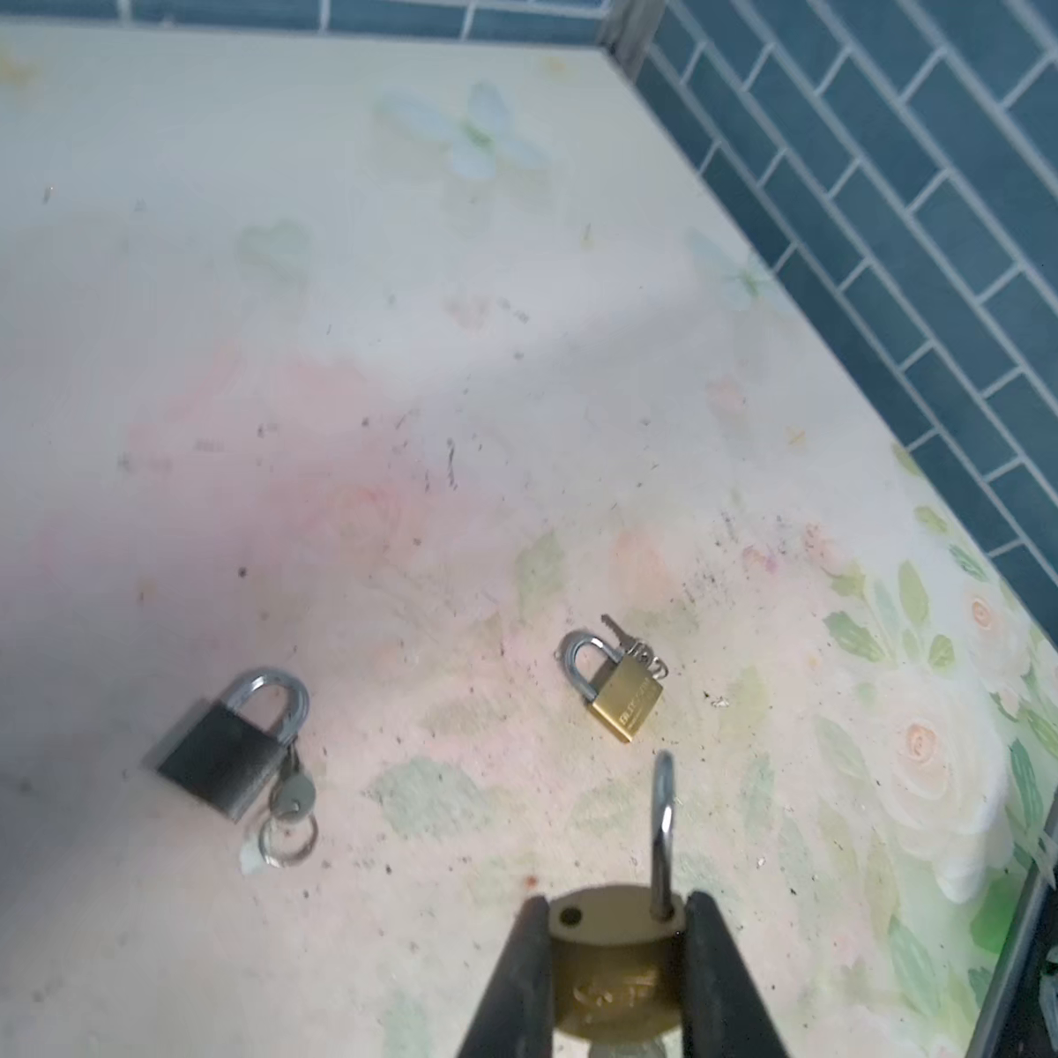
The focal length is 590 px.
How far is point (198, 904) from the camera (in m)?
0.208
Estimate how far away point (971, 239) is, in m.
0.484
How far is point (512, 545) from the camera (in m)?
0.316
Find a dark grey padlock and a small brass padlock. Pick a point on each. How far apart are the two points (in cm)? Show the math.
Dark grey padlock: at (227, 758), depth ≈ 21.7 cm
Small brass padlock: at (628, 696), depth ≈ 30.3 cm
Difference across the image ≈ 14.9 cm
Depth difference = 30.3 − 21.7 = 8.6 cm
Total distance = √(difference across the image² + depth difference²) = √(14.9² + 8.6²) = 17.2 cm
